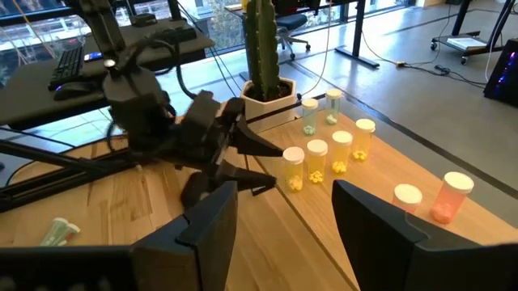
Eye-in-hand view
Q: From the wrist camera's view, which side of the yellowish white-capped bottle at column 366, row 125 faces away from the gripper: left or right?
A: right
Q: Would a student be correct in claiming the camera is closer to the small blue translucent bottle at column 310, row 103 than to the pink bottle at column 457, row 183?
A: no
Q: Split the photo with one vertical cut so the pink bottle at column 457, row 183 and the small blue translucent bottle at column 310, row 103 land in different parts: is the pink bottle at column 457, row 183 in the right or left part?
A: right
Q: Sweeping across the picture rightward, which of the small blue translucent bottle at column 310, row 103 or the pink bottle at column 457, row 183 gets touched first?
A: the small blue translucent bottle
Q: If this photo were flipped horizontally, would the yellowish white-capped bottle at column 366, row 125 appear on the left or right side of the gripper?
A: left
